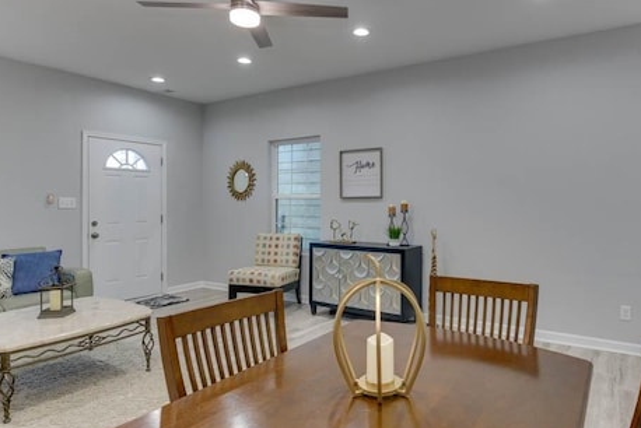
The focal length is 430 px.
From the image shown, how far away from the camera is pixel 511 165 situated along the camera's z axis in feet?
12.5

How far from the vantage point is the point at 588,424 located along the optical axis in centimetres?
225

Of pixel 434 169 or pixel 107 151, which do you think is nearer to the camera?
pixel 434 169

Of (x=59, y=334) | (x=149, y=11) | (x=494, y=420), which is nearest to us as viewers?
(x=494, y=420)

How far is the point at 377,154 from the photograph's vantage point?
4683mm

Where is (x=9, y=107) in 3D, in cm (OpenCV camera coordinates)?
(-307, -107, 469)

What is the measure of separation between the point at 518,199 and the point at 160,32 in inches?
135

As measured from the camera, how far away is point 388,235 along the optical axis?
14.7 feet

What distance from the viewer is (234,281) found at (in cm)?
501

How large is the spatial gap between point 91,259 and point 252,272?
191 centimetres

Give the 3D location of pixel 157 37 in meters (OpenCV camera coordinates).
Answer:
(-1.38, -1.53, 3.90)

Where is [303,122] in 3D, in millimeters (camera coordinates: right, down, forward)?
(-196, -1127, 5346)

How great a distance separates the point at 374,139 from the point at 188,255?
10.5 ft

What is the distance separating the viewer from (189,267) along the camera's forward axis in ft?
20.7

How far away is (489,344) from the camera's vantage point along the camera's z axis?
1454 millimetres

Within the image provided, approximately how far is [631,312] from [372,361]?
3.19 meters

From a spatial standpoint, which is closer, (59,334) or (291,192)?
(59,334)

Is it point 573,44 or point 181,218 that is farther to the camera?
point 181,218

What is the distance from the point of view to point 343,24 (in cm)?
347

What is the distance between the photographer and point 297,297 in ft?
17.1

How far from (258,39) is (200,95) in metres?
3.17

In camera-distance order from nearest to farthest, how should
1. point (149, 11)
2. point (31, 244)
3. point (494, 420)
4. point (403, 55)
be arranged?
1. point (494, 420)
2. point (149, 11)
3. point (403, 55)
4. point (31, 244)

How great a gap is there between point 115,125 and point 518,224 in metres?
4.71
